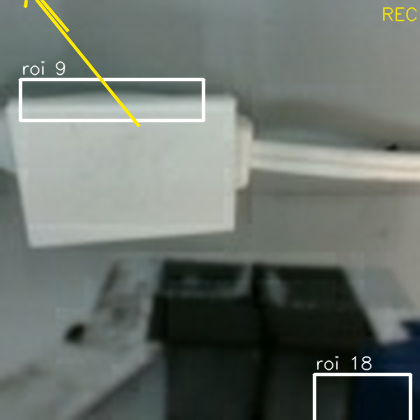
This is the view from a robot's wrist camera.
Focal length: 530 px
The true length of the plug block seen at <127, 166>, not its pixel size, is 49 millimeters.
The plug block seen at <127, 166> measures 30 millimeters across.
